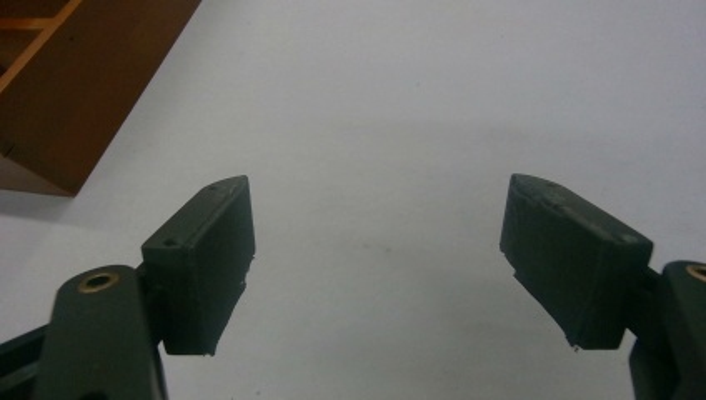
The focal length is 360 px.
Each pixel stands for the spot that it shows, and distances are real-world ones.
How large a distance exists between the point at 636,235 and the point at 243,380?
0.407ft

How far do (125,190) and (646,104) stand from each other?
0.815 ft

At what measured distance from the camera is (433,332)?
127 millimetres

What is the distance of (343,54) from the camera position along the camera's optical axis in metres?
0.206

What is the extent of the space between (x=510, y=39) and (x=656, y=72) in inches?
2.71

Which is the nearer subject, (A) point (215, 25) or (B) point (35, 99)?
(B) point (35, 99)

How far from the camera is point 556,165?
15.2cm

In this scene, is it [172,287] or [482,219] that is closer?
[172,287]

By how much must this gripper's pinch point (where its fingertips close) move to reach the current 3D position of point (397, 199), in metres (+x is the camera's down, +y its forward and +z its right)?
(-0.007, 0.043, 0.010)

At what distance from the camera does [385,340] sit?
0.420 feet

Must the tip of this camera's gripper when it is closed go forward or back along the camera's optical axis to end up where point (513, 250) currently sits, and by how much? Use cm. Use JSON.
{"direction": "back", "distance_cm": 2.1}

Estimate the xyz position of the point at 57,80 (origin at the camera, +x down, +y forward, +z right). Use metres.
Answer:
(-0.055, 0.167, -0.137)

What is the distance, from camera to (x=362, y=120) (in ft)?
0.590

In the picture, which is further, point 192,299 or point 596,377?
point 596,377

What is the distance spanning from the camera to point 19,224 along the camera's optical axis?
0.179 meters

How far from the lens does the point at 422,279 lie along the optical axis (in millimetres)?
137

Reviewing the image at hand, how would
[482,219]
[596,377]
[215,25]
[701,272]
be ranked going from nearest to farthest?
[701,272] < [596,377] < [482,219] < [215,25]

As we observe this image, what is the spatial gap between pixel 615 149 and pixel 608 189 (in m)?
0.021

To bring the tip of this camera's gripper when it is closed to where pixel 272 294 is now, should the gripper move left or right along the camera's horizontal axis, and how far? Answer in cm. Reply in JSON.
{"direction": "left", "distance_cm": 4.0}

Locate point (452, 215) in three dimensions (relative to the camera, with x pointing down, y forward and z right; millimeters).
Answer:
(7, 148, 41)

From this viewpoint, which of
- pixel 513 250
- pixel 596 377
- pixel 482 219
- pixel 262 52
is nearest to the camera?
pixel 513 250

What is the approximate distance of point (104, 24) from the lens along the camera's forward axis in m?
0.186

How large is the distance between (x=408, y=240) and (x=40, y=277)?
164 mm

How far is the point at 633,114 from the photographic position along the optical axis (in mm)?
160

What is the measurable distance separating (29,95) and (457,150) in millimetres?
189

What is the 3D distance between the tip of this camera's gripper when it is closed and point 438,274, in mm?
41

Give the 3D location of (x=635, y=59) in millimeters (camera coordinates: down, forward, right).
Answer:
(-68, 175, 138)
